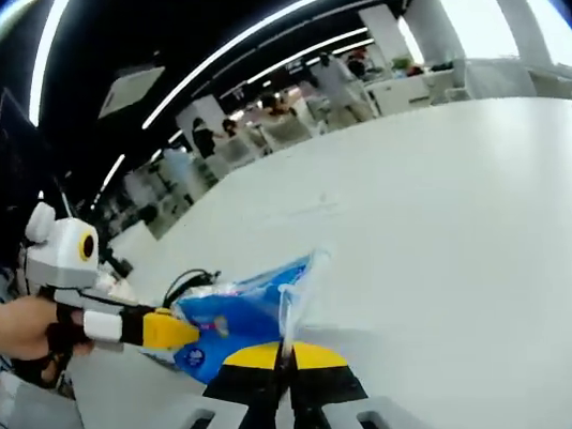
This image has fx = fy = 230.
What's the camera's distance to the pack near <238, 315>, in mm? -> 135 mm
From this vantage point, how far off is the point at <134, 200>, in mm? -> 4446 mm
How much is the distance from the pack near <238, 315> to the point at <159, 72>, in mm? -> 3643 mm
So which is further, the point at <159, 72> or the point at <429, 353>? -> The point at <159, 72>
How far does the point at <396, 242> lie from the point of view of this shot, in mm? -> 243 mm
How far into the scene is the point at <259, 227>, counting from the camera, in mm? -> 451 mm
